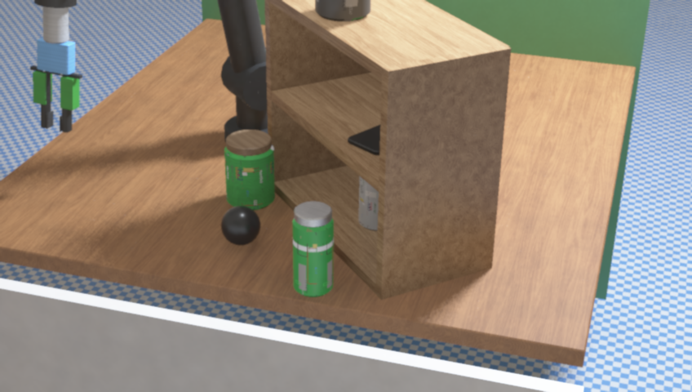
Query: Let me know the depth of the jar at (312, 249).
Result: Along the camera's viewing axis, the jar at (312, 249) is 1.60 meters out.
Query: please estimate depth for pixel (498, 185)
Result: Judging by eye, pixel (498, 185) is 1.65 meters from the camera.
Query: Tell me how far it is between the ball at (241, 225) and pixel (591, 188).
Result: The vector from the ball at (241, 225) to pixel (591, 188) has a length of 0.65 meters.
Query: Compare the depth of pixel (473, 94) and pixel (284, 171). Which is farther?
Result: Looking at pixel (473, 94) and pixel (284, 171), the one further back is pixel (284, 171).
Query: Less than 0.9 meters from the camera: is that where the ball at (241, 225) is? Return a boolean.
Result: false
Query: Compare the depth of pixel (591, 188) and pixel (12, 352); which is closer to the camera?
Result: Between pixel (591, 188) and pixel (12, 352), the one that comes first in depth is pixel (12, 352).
Query: How far off is pixel (330, 200) from whoever took this picture?
Result: From the viewpoint of this photo, pixel (330, 200) is 1.88 meters away.
